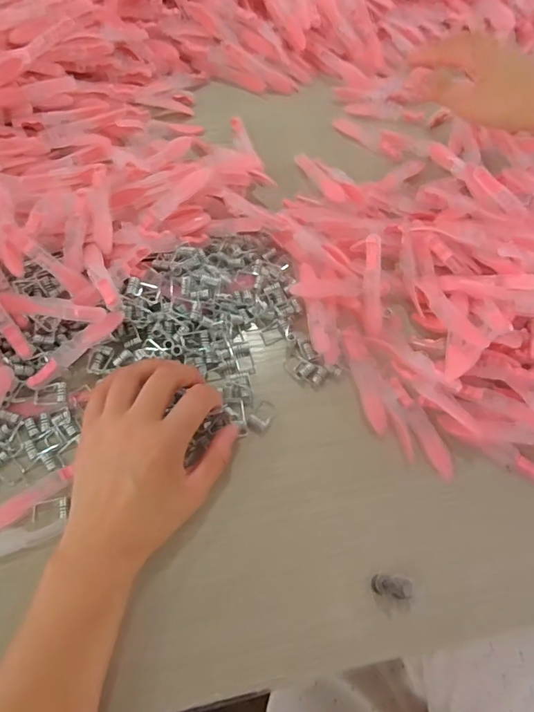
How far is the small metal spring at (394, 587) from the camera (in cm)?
28.7
